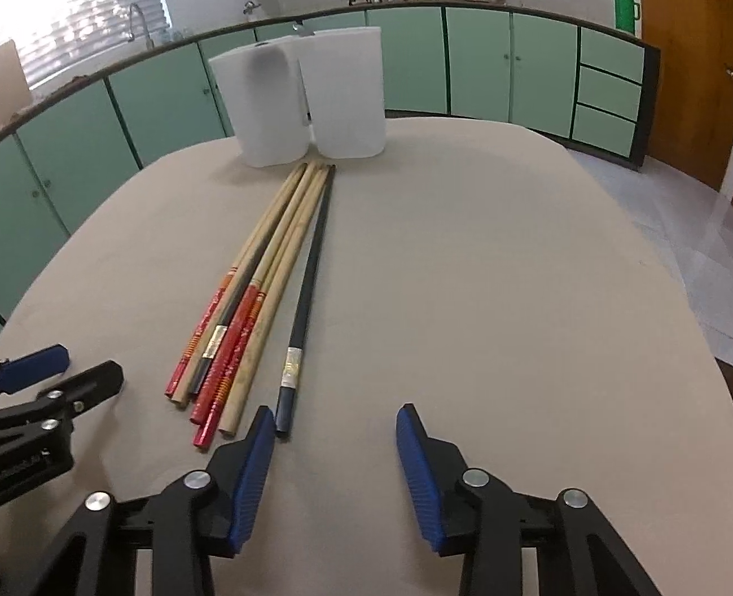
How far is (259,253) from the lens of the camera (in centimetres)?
20.6

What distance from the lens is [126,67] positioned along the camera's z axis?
0.93m

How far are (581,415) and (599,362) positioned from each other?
0.103ft

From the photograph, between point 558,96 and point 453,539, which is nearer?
point 453,539

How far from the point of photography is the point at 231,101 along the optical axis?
258 millimetres

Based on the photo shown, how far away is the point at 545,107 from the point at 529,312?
1.96 metres

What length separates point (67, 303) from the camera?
203mm

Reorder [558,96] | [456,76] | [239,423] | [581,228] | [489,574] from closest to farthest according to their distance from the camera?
[489,574] → [239,423] → [581,228] → [558,96] → [456,76]

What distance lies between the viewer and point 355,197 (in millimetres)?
247

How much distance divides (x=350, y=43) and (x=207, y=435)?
0.28 meters

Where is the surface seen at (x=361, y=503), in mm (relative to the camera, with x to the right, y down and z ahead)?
(0, 70, 104)

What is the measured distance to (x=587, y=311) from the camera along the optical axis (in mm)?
154

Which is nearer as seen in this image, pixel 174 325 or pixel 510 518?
pixel 510 518

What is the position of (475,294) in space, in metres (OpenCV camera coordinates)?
(0.055, -0.002, 0.168)

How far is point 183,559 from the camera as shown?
0.145ft

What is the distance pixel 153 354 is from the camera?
158 millimetres

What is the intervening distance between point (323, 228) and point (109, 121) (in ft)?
4.65
